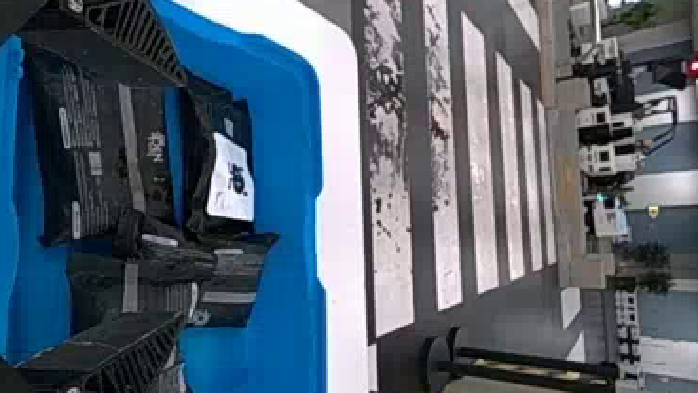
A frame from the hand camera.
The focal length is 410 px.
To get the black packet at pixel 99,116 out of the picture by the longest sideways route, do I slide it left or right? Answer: right
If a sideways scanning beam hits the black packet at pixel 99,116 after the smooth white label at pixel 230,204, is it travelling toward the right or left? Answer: left
